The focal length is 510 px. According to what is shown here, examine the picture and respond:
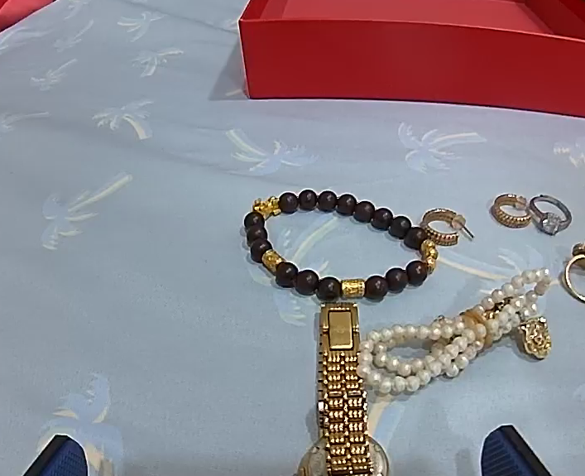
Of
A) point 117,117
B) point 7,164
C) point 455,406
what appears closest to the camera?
point 455,406

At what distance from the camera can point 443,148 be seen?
239mm

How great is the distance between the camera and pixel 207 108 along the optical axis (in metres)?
0.285

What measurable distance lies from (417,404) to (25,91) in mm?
354

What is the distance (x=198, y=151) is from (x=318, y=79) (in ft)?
0.264

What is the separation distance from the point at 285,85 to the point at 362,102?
0.146 ft

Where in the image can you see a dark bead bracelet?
[336,244]

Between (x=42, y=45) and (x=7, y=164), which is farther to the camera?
(x=42, y=45)

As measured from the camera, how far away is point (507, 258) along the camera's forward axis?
0.591 feet

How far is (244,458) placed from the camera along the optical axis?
0.422ft

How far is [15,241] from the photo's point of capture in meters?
0.205

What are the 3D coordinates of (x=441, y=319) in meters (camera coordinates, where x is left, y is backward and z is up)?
(-0.046, -0.151, -0.025)

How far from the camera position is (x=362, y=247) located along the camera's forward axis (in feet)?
0.620

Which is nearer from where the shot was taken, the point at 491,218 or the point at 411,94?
the point at 491,218

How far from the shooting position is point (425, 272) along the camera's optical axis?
0.171 meters

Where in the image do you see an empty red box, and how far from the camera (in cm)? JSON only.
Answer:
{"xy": [433, 37], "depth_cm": 24.9}

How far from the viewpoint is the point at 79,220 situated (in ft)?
0.696

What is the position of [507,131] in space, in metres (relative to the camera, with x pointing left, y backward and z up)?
(-0.115, -0.252, 0.059)

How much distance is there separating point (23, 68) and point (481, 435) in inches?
17.34

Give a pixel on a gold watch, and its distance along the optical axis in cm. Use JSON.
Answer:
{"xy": [344, 414], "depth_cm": 13.0}

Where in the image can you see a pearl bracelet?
(446, 341)
